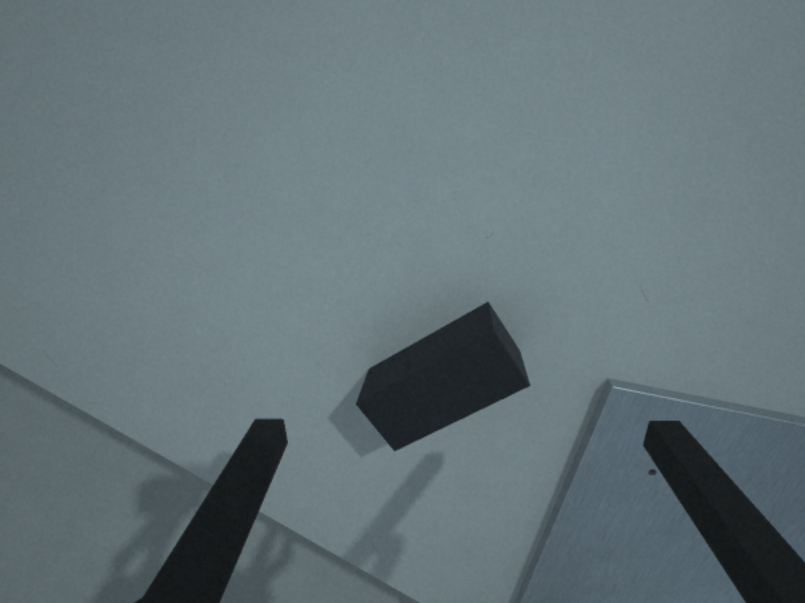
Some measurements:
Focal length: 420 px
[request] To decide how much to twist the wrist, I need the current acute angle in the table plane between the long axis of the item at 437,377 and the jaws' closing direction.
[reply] approximately 33°
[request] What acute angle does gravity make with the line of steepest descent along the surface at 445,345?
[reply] approximately 0°
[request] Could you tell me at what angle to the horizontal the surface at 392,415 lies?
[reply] approximately 0°
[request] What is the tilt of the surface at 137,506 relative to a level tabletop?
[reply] approximately 90°
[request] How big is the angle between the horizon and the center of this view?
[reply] approximately 68°
